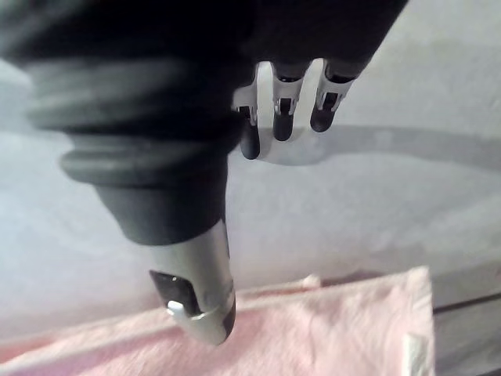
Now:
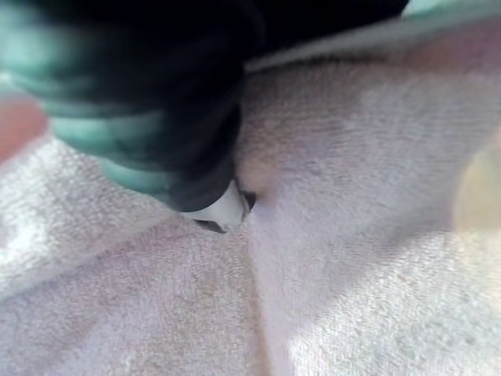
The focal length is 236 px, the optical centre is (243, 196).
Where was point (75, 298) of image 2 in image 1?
out of view
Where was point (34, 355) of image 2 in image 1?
out of view
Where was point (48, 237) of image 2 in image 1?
out of view
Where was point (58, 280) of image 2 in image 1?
out of view
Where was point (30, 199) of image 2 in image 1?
out of view
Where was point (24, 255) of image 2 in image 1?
out of view
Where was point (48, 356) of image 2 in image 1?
out of view
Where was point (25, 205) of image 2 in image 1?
out of view
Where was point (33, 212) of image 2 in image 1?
out of view
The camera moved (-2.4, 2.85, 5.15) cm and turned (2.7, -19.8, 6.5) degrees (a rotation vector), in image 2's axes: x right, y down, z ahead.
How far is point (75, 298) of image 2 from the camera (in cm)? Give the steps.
Same point in image 1: out of view, so can't triangulate
Estimated depth ≈ 10.5 cm
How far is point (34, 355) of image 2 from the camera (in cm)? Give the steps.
Same point in image 1: out of view, so can't triangulate
Estimated depth ≈ 10.7 cm
